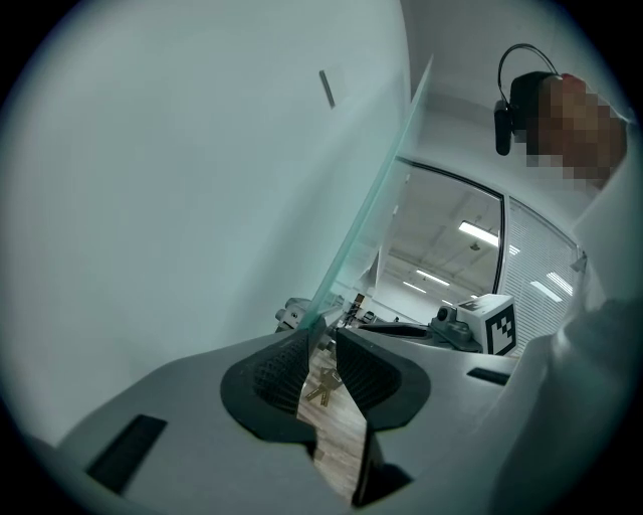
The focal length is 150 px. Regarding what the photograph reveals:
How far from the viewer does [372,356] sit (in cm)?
6.5

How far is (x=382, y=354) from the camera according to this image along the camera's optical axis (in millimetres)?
62

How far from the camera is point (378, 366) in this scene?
61mm

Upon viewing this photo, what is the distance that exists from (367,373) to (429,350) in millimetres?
34

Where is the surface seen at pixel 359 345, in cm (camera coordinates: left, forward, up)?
(-2.1, 7.5, -4.8)

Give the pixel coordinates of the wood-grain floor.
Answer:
[337, 443]

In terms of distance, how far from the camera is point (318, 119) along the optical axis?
235 mm

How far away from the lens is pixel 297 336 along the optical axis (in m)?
0.086

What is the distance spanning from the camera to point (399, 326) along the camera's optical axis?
18.5cm

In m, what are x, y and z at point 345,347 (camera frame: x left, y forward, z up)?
(-0.016, 0.088, -0.057)

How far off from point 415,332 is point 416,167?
1428 mm

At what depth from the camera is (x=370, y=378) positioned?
0.215 ft

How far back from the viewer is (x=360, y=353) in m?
0.074
